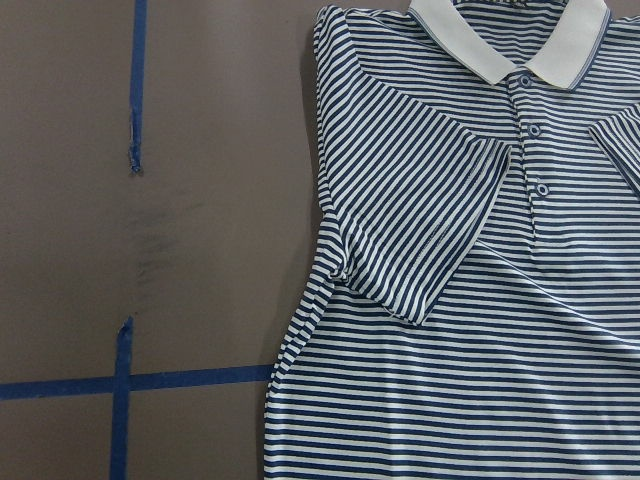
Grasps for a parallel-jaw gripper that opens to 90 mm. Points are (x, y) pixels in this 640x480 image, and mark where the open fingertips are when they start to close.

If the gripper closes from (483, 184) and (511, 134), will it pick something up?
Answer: No

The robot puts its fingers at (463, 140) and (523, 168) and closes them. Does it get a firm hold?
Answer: Yes

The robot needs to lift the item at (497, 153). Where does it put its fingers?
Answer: [[478, 159], [516, 153]]

